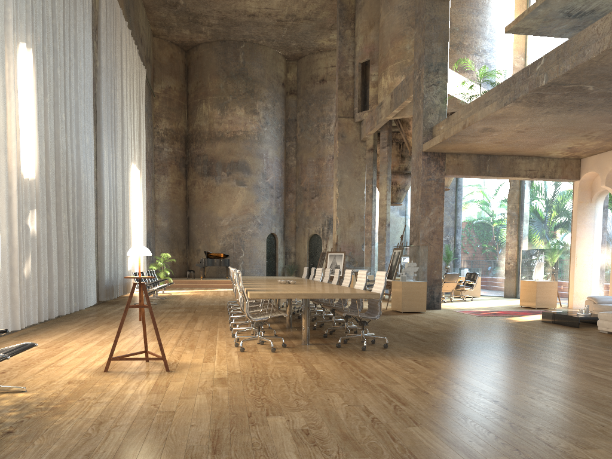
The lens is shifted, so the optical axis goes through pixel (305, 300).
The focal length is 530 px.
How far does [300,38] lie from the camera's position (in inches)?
963

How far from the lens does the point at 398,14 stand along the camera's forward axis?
1625 cm

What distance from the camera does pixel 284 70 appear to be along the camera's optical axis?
2667 centimetres

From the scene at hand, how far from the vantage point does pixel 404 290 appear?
11982 mm

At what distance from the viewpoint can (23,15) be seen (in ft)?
26.4

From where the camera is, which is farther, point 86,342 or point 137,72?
point 137,72

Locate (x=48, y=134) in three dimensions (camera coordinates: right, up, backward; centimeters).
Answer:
(-447, 287, -911)

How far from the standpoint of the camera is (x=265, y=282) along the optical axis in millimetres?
9350

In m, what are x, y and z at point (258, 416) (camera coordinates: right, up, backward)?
(-0.35, -0.85, -3.82)

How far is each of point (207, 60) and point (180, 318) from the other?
18.9 meters

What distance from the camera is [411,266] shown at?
27979 millimetres

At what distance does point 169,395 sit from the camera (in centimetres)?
439

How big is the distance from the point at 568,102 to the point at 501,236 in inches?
1107

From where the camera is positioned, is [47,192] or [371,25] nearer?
[47,192]

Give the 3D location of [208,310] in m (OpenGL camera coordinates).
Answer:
(-2.27, -0.23, -12.21)

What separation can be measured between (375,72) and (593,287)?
68.5ft

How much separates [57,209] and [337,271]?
532 centimetres

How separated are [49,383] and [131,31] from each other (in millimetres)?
17581

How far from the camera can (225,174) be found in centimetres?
2521

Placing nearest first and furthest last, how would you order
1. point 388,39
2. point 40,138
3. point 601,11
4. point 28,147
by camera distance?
1. point 28,147
2. point 40,138
3. point 601,11
4. point 388,39

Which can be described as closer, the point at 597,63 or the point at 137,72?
the point at 597,63

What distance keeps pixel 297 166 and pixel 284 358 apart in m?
22.6

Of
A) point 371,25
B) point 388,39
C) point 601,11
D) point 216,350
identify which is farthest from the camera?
point 371,25
